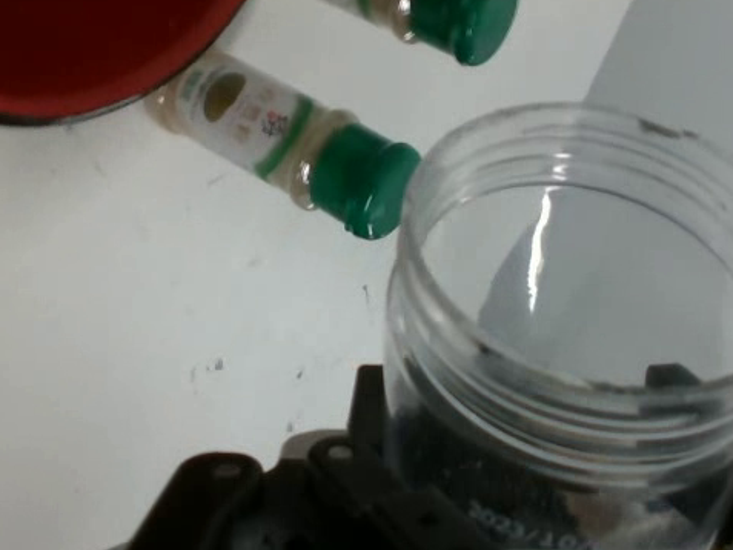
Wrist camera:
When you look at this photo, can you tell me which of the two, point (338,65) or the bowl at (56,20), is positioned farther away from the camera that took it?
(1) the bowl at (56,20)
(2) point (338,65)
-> (2)
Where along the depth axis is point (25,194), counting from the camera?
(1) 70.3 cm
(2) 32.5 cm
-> (2)
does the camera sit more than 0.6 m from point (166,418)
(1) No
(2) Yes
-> (1)
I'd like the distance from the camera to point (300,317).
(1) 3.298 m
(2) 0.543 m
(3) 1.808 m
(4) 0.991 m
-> (2)
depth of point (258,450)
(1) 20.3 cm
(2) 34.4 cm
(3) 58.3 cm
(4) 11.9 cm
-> (3)
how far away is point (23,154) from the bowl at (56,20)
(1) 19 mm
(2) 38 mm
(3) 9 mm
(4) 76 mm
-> (4)
